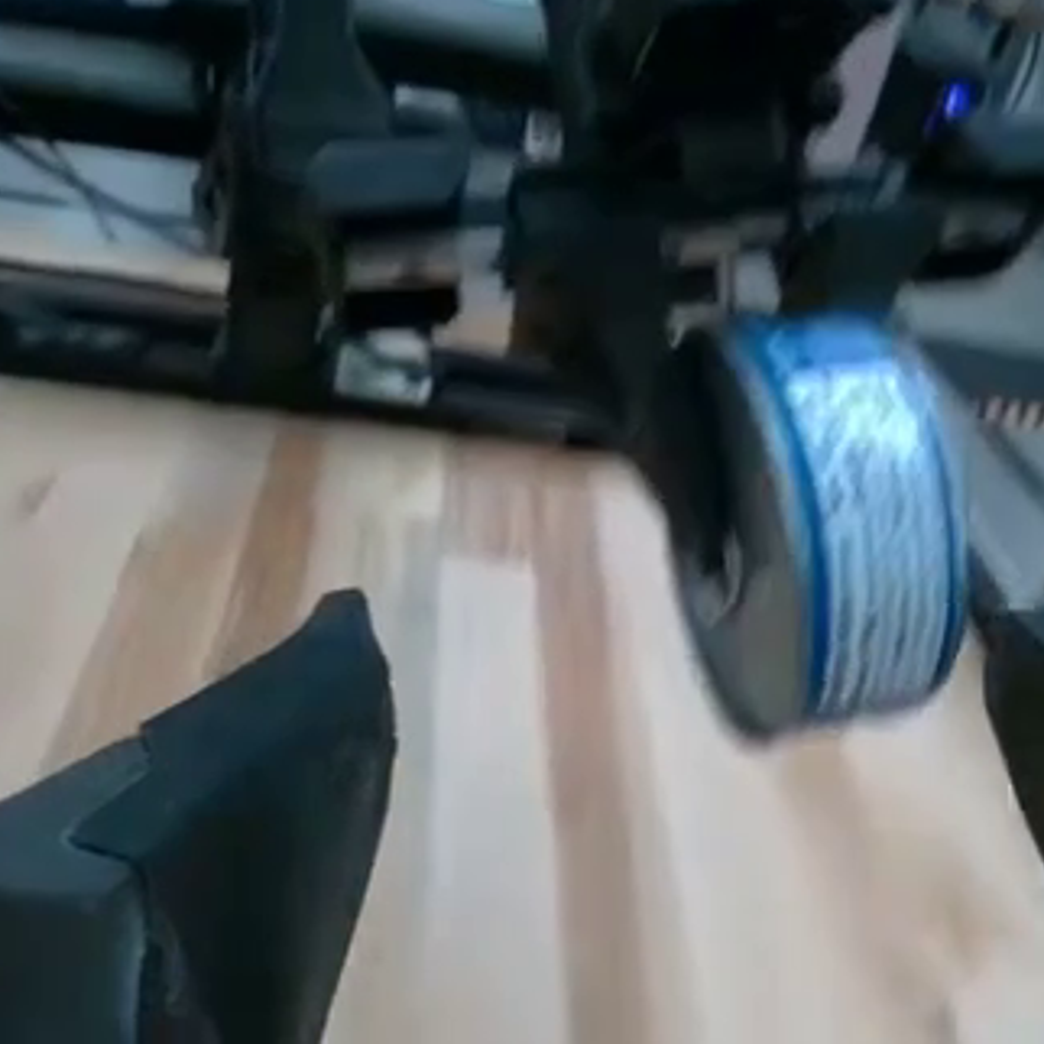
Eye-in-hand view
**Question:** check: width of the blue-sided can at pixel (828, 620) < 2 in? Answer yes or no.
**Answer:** yes

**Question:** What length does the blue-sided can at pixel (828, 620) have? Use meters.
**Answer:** 0.072 m

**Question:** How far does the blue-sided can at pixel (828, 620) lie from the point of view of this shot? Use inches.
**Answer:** 7.0 in

